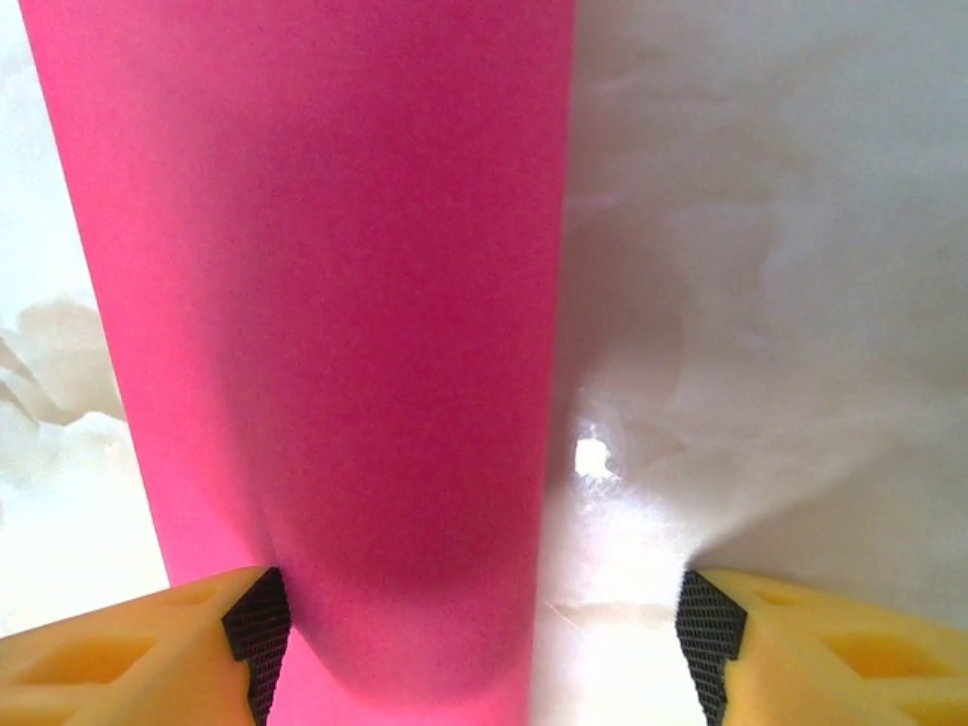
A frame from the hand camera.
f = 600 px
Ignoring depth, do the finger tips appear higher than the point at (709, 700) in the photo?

yes

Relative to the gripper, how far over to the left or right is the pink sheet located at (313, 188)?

2.4 centimetres to the left

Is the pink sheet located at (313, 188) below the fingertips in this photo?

no

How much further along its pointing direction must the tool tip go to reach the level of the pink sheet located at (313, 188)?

1.5 centimetres

